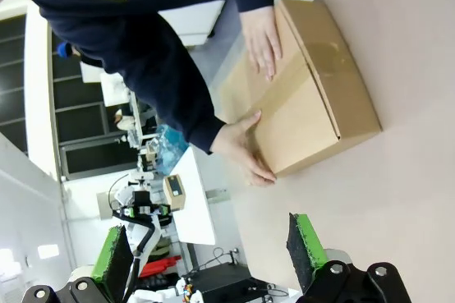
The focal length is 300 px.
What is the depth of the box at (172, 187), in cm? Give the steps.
Real size ~ 25.8 cm
Edge pixels: (169, 175), (179, 209)
Apparent size = sqrt((179 - 169)**2 + (209 - 175)**2) = 35 px
Distance = focal length * real size / apparent size = 300 * 25.8 / 35 = 221.1 cm
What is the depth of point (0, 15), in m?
4.221
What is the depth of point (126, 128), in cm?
445.0
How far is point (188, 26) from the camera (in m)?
2.584
